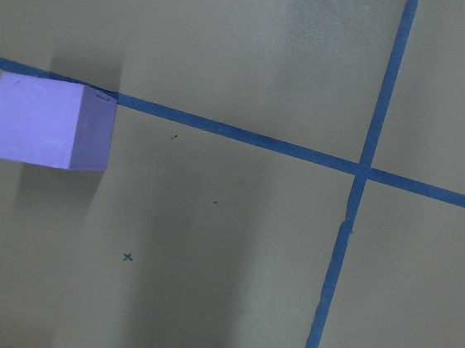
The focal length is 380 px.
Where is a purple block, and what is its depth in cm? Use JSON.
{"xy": [55, 122], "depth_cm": 26.4}
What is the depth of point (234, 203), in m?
0.321
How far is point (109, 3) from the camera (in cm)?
33.1
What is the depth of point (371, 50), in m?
0.329
